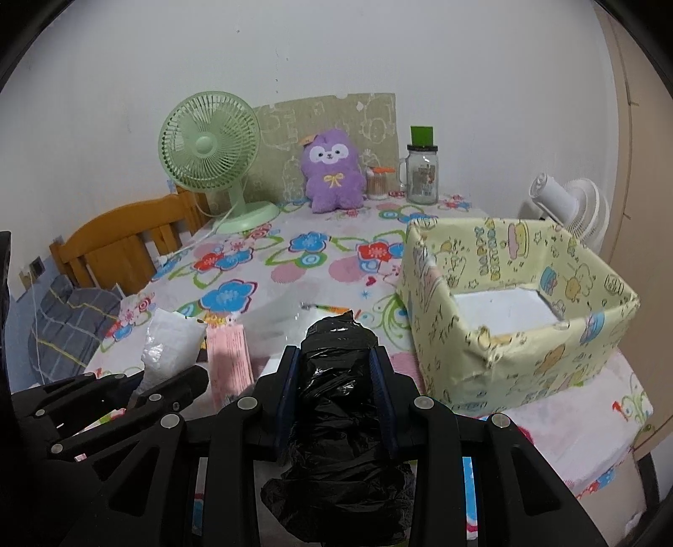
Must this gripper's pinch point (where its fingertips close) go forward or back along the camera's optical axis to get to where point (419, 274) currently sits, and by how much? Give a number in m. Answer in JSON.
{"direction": "forward", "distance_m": 0.056}

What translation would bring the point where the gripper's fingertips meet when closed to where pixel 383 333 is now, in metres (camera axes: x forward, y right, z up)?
(0.125, 0.048, -0.008)

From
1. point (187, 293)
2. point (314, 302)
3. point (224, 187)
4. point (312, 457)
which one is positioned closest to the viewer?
point (312, 457)

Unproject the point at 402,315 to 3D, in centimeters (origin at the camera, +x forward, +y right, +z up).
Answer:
(27.3, 7.3, -2.9)

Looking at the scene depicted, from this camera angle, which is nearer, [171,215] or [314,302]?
[314,302]

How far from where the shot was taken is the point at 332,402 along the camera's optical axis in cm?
9.9

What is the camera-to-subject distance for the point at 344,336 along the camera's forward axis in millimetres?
124

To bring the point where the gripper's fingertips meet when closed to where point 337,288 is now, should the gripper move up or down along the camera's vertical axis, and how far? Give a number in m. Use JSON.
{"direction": "up", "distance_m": 0.036}

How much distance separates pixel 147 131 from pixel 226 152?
16.85 inches

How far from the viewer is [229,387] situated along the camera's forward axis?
19.1 cm

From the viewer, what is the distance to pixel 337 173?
536 millimetres

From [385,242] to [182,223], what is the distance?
63.4cm

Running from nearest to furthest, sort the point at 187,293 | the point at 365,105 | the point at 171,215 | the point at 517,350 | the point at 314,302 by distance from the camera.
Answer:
1. the point at 517,350
2. the point at 314,302
3. the point at 187,293
4. the point at 365,105
5. the point at 171,215

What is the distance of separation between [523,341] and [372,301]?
202 mm

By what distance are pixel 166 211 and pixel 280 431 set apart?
800mm

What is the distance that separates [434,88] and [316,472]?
786mm

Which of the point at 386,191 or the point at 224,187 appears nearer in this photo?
the point at 224,187

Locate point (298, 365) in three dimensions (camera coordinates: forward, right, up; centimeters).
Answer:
(10.8, -1.5, -3.4)

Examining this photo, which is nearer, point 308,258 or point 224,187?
point 308,258

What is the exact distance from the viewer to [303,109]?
54.8cm

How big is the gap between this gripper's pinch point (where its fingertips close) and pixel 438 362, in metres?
0.068

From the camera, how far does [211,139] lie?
38.6cm

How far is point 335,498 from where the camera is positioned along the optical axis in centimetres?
6.4

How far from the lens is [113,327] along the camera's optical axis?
30.1 cm

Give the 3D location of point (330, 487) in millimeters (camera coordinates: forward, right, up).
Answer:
(68, -1, -66)

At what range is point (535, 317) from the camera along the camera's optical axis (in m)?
0.223

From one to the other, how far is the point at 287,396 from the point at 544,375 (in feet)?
0.524
